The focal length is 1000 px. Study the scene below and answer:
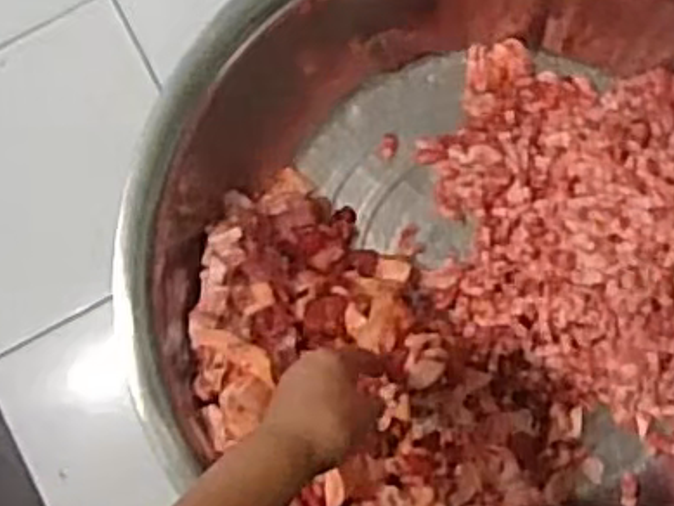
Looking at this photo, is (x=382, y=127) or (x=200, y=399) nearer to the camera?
(x=200, y=399)

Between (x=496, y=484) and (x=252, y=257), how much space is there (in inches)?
11.16

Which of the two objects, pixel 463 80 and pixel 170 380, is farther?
pixel 463 80

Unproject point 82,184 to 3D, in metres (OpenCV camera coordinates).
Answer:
(-0.361, -0.098, 1.444)

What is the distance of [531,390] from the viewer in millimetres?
886

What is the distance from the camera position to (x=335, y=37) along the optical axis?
3.364ft

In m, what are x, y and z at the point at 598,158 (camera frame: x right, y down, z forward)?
(0.212, -0.077, 0.799)

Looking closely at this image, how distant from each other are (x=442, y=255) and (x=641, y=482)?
27.3 cm

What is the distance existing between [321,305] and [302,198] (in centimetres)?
12.3

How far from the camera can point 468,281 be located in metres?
0.916

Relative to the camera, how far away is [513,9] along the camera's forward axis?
96.3 centimetres

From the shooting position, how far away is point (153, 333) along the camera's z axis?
839 mm

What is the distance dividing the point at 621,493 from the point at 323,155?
1.361 ft

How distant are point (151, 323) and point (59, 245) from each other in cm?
65.0

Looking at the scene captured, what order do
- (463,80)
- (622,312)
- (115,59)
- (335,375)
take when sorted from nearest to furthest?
(335,375)
(622,312)
(463,80)
(115,59)

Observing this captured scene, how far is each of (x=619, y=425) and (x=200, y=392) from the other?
0.374 meters

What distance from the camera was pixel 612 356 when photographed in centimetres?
85.8

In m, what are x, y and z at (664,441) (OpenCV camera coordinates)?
(0.297, 0.170, 0.900)

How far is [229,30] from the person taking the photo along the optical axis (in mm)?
821

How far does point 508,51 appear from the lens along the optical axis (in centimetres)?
91.7

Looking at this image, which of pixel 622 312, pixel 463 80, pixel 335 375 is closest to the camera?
pixel 335 375

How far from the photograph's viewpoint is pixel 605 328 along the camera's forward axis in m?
0.858

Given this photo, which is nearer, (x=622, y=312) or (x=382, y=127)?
(x=622, y=312)
